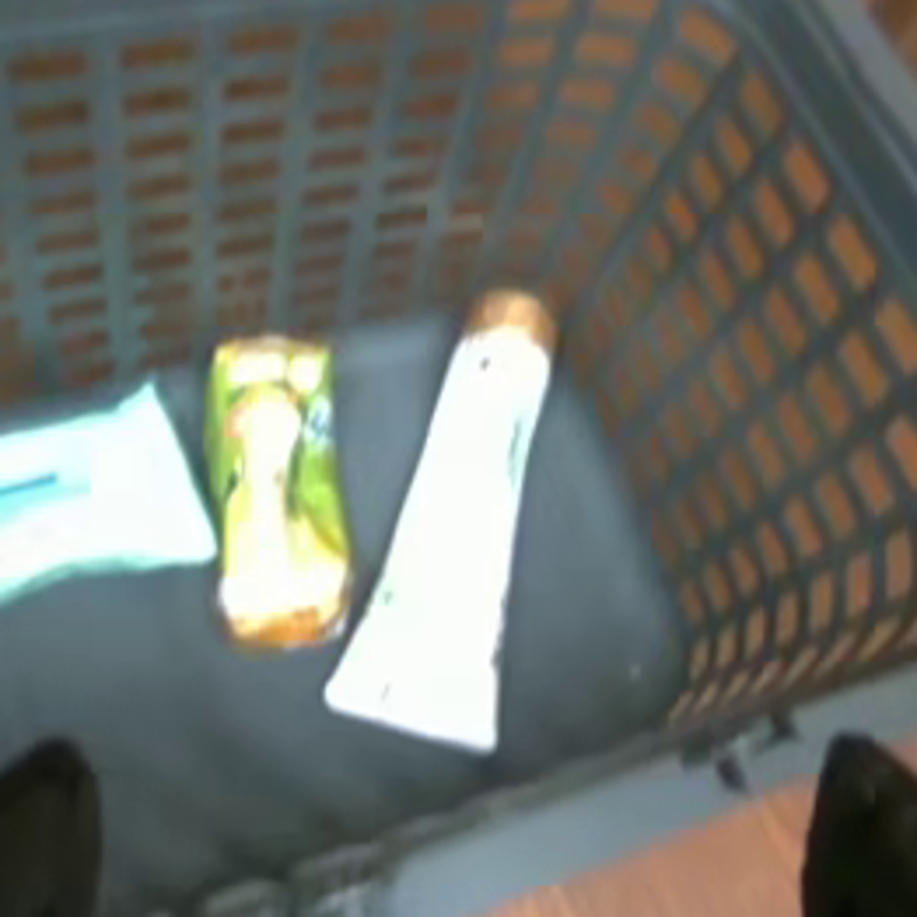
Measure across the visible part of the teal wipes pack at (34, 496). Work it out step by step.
Real span ≈ 6.7 cm
Edges: (17, 432), (58, 580)
Apparent span = √((58 - 17)² + (580 - 432)²) = 154 px
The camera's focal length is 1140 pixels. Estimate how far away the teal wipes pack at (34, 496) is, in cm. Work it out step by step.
Distance = focal length × real span / apparent span = 1140 × 6.7 / 154 = 49.6 cm
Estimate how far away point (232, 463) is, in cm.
49.6
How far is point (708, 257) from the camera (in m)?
0.476
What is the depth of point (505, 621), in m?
0.535
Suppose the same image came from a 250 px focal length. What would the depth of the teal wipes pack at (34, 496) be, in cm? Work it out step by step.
Distance = focal length × real span / apparent span = 250 × 6.7 / 154 = 10.9 cm
